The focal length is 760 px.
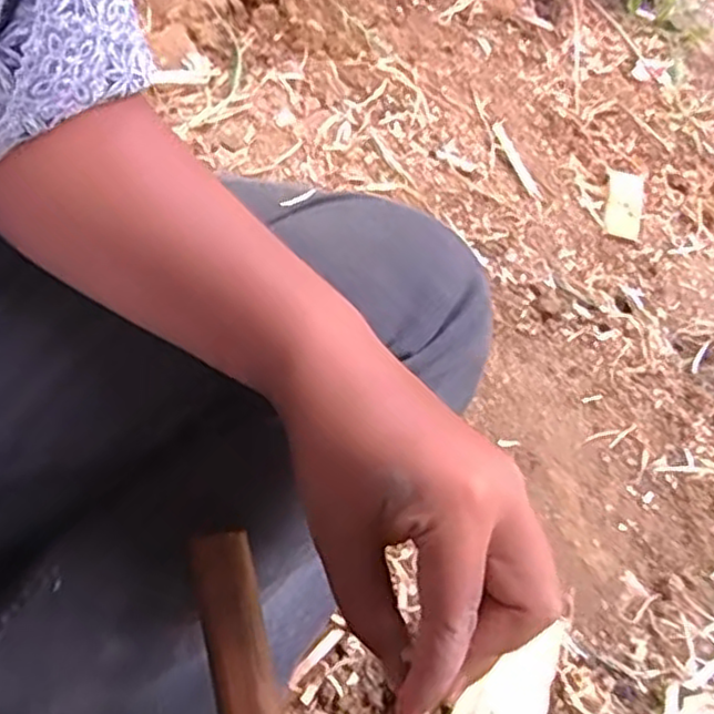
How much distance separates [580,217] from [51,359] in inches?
21.86

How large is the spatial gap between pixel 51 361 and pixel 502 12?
713 mm

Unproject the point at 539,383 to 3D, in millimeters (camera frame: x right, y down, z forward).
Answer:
(149, 21, 608)

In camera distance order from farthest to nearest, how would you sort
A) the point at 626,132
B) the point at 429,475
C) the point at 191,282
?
the point at 626,132, the point at 191,282, the point at 429,475

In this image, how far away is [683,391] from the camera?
0.632 meters

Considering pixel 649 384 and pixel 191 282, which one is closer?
pixel 191 282

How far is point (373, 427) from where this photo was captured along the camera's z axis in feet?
0.939

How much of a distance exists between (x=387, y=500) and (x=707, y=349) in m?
0.524

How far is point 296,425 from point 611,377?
399mm

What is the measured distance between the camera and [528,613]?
274mm

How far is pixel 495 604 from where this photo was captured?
28.0 centimetres

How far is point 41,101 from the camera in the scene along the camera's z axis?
1.020 feet

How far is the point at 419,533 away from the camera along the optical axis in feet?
0.870

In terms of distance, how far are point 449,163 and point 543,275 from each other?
0.148 meters

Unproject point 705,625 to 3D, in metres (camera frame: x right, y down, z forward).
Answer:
(0.246, 0.189, 0.527)

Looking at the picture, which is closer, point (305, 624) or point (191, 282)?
point (191, 282)

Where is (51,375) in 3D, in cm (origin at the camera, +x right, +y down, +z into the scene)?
(-14.6, 0.8, 37.5)

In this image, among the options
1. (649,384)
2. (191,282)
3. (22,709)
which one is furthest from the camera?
(649,384)

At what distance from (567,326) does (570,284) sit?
60 millimetres

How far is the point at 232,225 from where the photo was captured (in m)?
0.341

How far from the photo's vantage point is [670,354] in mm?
672

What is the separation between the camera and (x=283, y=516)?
0.371 metres

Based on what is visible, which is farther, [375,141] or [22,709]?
[375,141]
